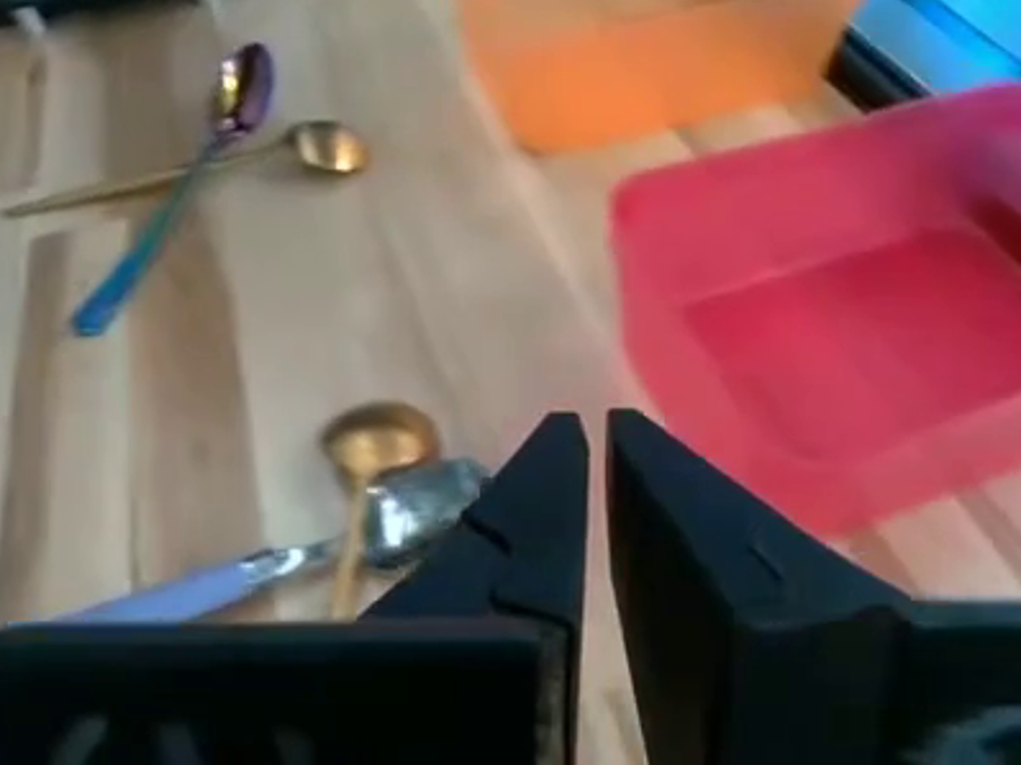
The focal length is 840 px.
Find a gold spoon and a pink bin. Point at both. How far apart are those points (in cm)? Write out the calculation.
Gold spoon: pixel (378, 440), depth: about 29.4 cm
Pink bin: pixel (937, 288), depth: about 33.7 cm
Difference across the image: about 22.6 cm
Depth difference = 33.7 - 29.4 = 4.3 cm
Total distance = sqrt(difference across the image^2 + depth difference^2) = sqrt(22.6^2 + 4.3^2) = 23.0 cm
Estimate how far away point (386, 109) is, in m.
0.44
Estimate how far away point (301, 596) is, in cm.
26.5
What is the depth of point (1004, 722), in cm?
3.6
